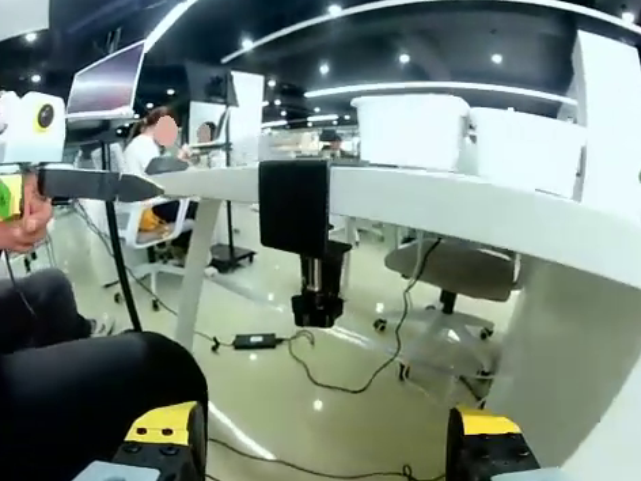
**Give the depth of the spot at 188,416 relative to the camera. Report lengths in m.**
0.080

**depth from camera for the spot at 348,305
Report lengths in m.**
1.561

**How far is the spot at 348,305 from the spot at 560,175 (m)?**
1.233

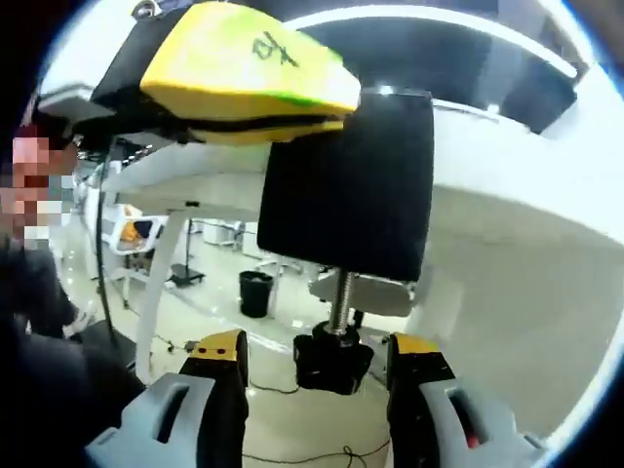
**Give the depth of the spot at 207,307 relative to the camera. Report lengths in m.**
1.288

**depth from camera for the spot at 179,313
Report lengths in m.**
1.081

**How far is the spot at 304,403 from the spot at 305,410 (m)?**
0.045

